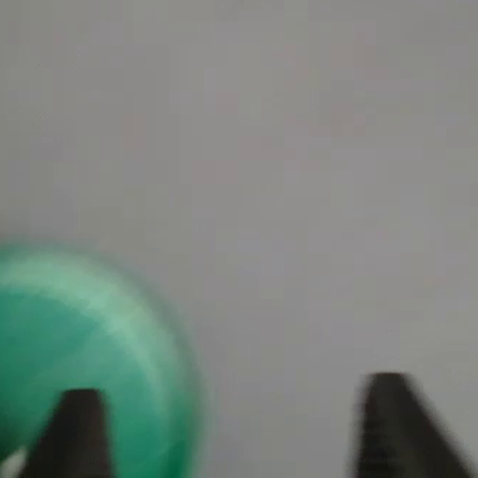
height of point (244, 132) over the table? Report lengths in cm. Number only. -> 0.0
